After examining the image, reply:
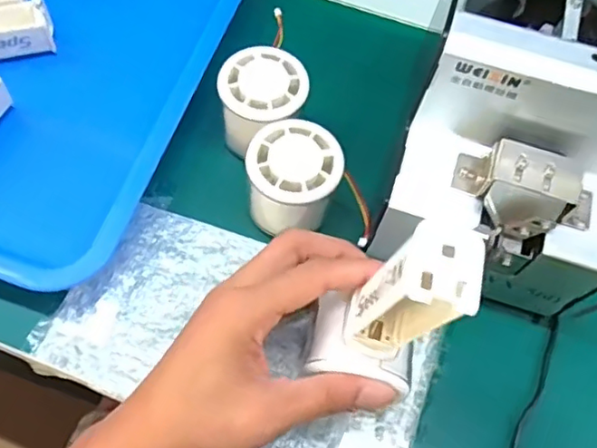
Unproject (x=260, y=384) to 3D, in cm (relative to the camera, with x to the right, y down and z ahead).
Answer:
(-1.8, 7.6, 27.8)

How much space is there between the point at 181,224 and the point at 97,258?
0.063m

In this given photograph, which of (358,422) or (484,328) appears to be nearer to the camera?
(358,422)

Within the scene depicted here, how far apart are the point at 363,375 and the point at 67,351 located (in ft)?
0.571

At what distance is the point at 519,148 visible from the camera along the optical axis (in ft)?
1.020

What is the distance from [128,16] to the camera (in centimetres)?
50.1

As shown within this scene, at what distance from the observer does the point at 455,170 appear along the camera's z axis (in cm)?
33.1

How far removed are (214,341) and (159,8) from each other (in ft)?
1.152

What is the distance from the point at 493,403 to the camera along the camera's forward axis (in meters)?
0.356

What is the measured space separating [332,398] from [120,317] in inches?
5.59

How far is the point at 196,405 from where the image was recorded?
27.1 centimetres

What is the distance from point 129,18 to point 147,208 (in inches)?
8.17

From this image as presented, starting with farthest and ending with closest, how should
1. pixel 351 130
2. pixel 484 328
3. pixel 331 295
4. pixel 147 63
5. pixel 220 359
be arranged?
pixel 147 63 → pixel 351 130 → pixel 484 328 → pixel 331 295 → pixel 220 359

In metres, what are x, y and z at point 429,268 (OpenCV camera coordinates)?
(0.048, 0.016, 0.218)

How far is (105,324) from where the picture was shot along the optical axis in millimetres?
348

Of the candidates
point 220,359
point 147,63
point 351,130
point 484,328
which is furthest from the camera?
point 147,63

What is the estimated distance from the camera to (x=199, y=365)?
0.901 feet

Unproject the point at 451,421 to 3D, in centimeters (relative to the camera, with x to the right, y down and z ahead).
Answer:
(8.9, 11.5, 34.8)

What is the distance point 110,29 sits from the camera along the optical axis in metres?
0.490

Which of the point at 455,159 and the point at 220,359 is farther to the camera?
the point at 455,159

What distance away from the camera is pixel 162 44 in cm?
51.3

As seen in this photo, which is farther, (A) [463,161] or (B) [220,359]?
(A) [463,161]

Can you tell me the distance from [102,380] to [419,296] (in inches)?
8.29
